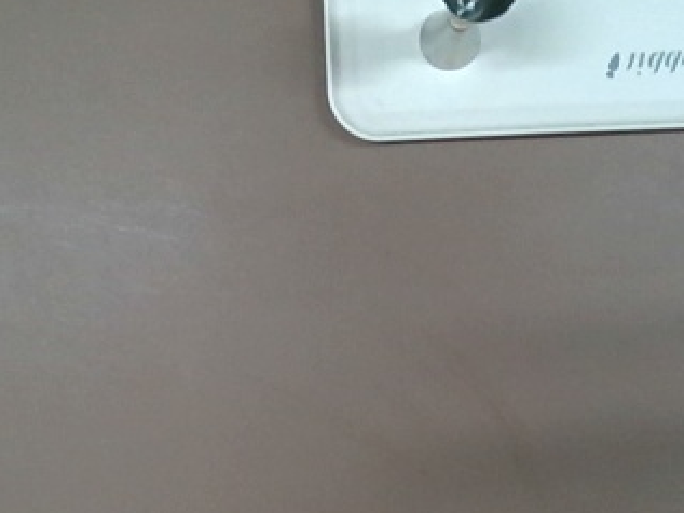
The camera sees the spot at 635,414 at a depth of 58.7 cm.
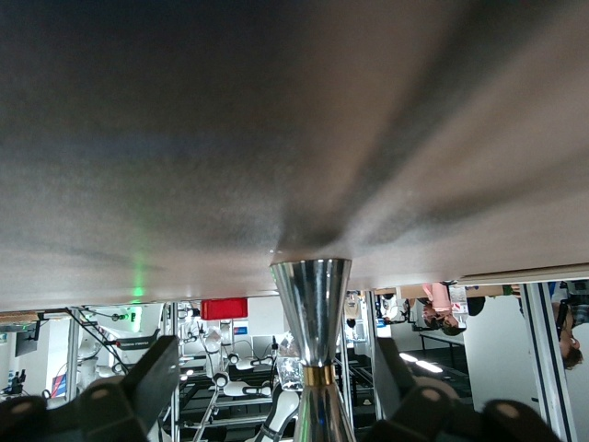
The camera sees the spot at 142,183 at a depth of 6.0 cm.
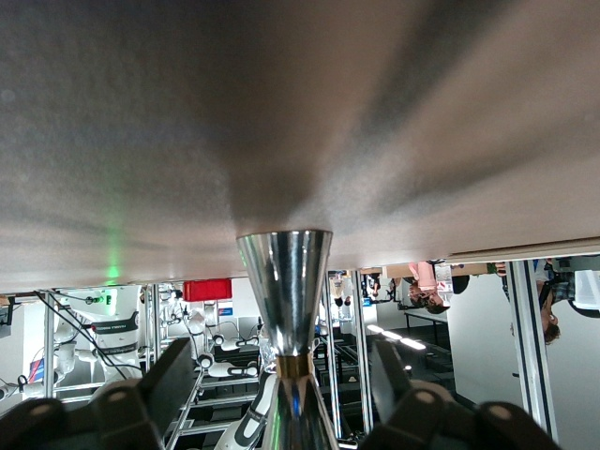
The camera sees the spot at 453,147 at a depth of 6.2 cm.
